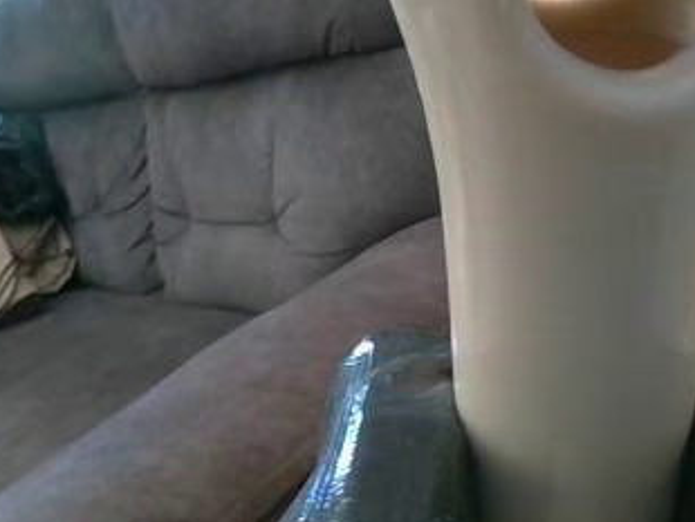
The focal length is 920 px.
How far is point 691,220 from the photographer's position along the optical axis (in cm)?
6.1

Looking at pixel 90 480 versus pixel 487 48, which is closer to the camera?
pixel 487 48

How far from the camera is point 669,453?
7.0 centimetres

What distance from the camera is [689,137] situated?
59 millimetres

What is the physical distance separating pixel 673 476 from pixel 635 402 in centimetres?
1.0

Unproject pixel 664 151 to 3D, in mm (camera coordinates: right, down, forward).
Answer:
(21, -7, 58)

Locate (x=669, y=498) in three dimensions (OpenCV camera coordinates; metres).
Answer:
(0.027, 0.020, 0.073)

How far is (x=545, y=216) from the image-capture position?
0.201 ft

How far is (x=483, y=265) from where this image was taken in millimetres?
66

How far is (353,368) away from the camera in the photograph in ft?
0.277

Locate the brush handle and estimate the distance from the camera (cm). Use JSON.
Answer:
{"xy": [590, 229], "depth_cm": 6.0}

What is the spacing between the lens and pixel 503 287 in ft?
0.214

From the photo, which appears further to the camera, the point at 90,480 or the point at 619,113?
the point at 90,480

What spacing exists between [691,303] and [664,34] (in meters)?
0.020

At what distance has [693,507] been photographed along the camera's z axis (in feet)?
0.230

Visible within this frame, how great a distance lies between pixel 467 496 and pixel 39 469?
0.847 m
